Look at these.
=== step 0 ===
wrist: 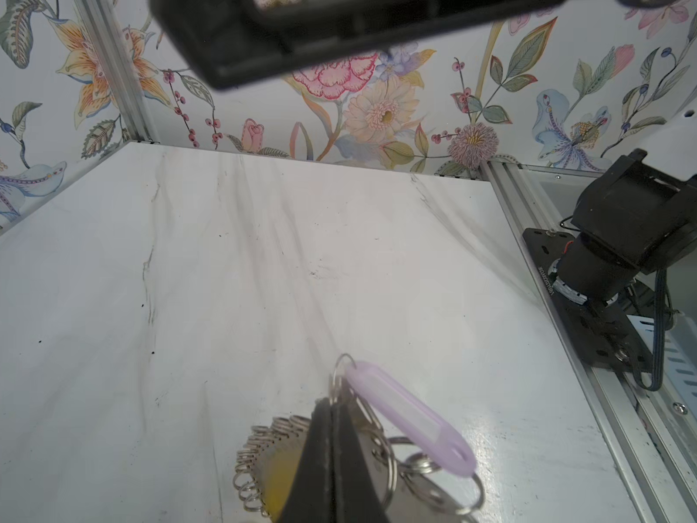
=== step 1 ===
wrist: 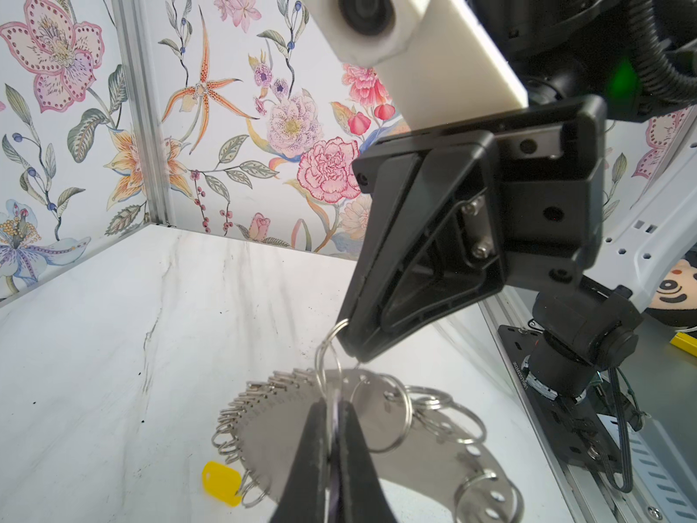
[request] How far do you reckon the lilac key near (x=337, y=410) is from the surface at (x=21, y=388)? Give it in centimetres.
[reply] Around 40.9 centimetres, point to point.
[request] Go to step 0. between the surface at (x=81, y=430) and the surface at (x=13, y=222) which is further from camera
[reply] It would be the surface at (x=13, y=222).
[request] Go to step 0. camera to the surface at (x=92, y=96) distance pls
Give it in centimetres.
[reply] Maybe 50.7 centimetres.
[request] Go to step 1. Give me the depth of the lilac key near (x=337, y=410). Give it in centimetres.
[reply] Roughly 9.0 centimetres.
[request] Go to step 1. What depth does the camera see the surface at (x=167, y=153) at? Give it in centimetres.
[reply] Approximately 64.4 centimetres.
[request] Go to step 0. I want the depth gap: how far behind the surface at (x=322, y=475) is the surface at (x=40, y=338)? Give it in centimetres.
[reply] Around 21.1 centimetres, I think.
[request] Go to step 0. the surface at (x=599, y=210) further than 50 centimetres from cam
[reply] nope
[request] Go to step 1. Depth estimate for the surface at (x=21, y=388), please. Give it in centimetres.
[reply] About 29.5 centimetres.
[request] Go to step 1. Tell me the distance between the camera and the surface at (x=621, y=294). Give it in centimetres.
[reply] Depth: 31.7 centimetres.
